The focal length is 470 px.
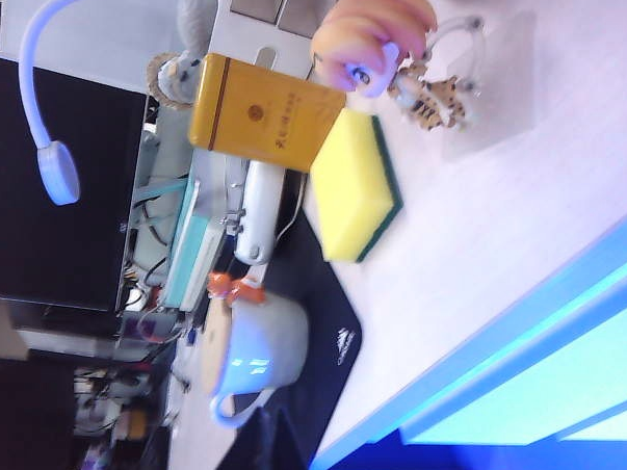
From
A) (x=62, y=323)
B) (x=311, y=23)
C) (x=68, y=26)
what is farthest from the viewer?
(x=62, y=323)

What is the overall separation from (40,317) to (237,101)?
134.7 cm

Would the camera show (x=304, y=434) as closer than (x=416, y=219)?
No

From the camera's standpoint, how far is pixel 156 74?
0.59 m

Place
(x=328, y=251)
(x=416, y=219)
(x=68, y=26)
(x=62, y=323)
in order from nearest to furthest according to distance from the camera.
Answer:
(x=416, y=219)
(x=328, y=251)
(x=68, y=26)
(x=62, y=323)

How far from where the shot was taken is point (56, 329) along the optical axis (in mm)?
1494

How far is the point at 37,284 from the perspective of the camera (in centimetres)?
86.3

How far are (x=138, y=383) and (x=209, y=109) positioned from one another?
1328 mm

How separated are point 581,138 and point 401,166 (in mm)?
143

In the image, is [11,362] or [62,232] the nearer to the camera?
[62,232]

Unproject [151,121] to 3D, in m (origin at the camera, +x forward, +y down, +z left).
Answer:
(0.816, -0.196, 0.280)

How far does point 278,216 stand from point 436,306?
11.01 inches

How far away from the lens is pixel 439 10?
31.4cm

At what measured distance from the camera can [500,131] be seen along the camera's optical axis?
0.24 meters

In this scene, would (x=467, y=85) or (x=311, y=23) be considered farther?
(x=311, y=23)

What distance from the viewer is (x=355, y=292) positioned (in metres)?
0.36

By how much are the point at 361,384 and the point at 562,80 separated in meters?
0.23

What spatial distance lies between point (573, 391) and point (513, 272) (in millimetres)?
156

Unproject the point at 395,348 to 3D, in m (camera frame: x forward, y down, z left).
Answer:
(0.301, 0.072, -0.052)

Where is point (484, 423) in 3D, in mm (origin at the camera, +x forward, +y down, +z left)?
(359, 142, -128)

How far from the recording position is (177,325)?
1337 millimetres

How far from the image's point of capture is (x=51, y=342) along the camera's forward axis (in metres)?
1.60

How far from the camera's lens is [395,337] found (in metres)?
0.30
